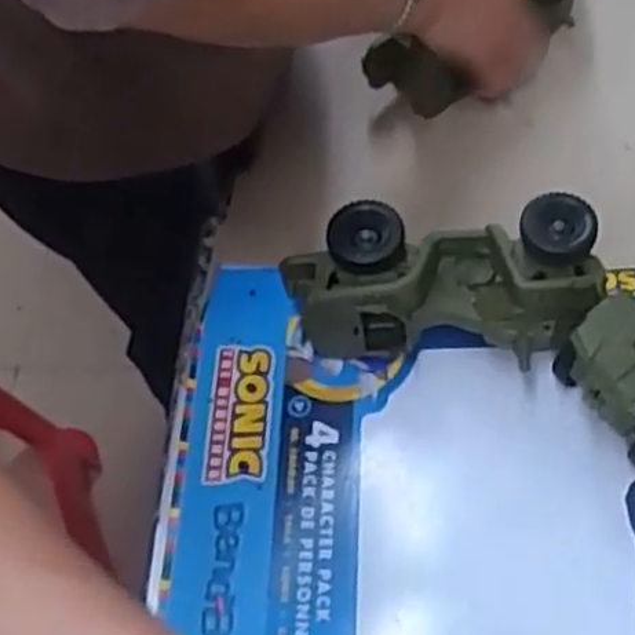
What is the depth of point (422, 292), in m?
0.52
